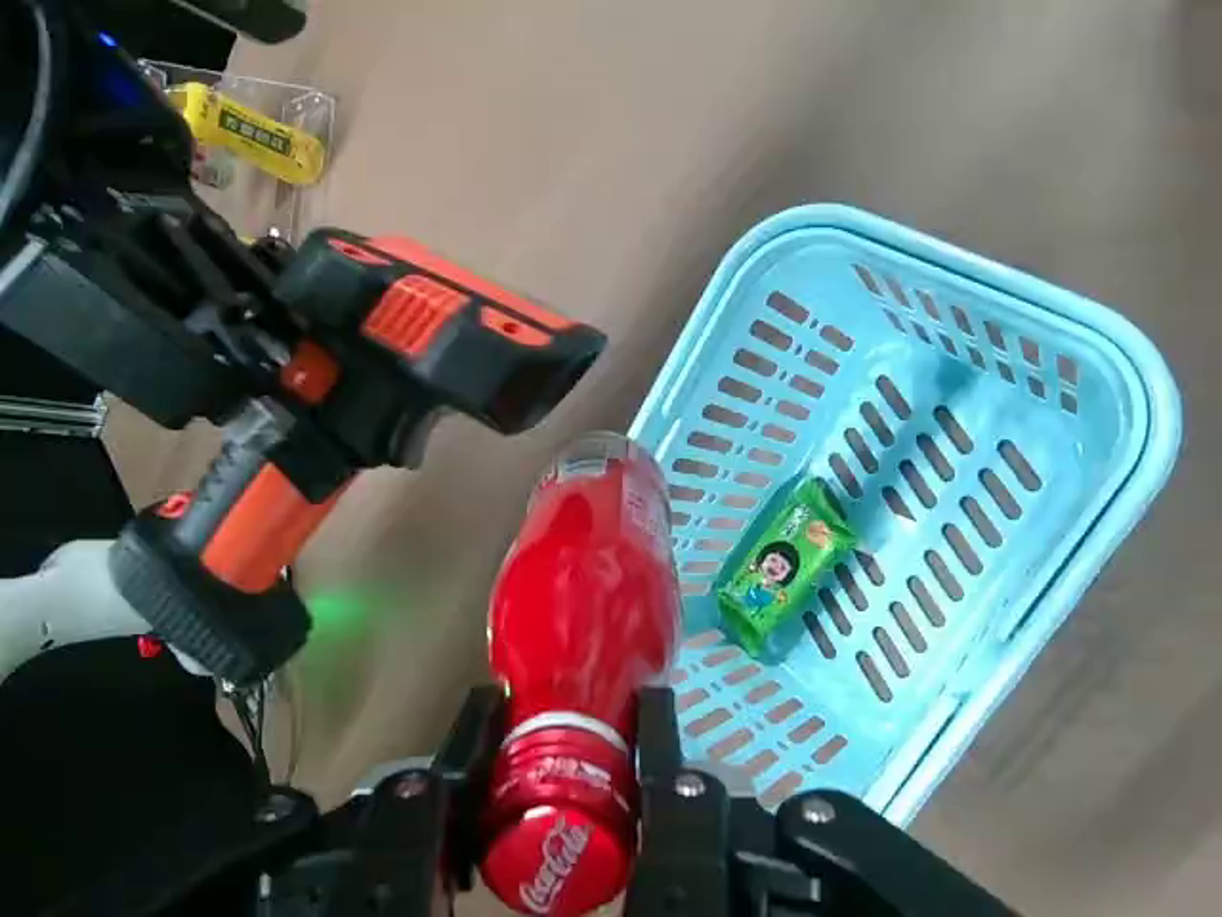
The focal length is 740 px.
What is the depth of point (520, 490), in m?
0.731
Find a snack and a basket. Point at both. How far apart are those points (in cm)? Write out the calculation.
Snack: at (783, 570), depth ≈ 52.9 cm
Basket: at (1072, 365), depth ≈ 34.6 cm
Difference in the image plane ≈ 15.5 cm
Depth difference = 52.9 - 34.6 = 18.3 cm
Distance = √(difference in the image plane² + depth difference²) = √(15.5² + 18.3²) = 24.0 cm
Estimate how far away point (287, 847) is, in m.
0.098
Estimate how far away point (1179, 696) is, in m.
0.422
